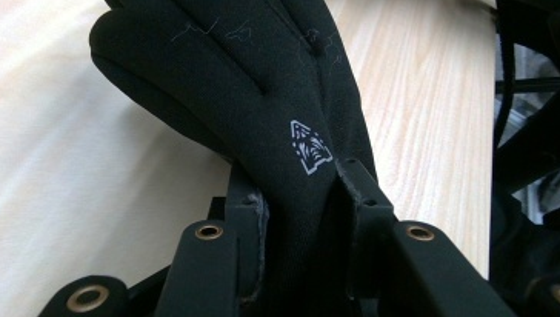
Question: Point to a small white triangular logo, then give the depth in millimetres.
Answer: column 311, row 146, 89 mm

